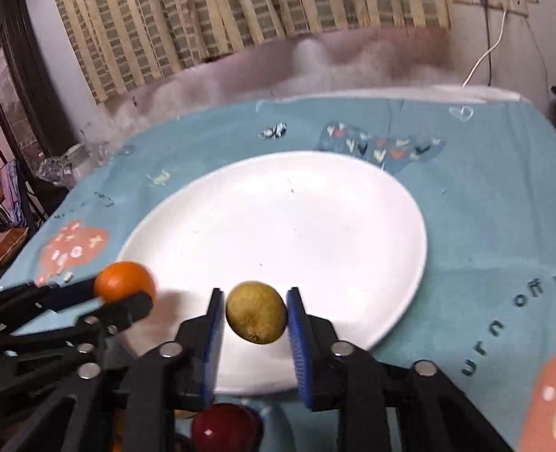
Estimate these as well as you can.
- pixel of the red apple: (224, 431)
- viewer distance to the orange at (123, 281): 158 millimeters
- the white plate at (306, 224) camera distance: 257 millimeters
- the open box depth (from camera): Not in this picture
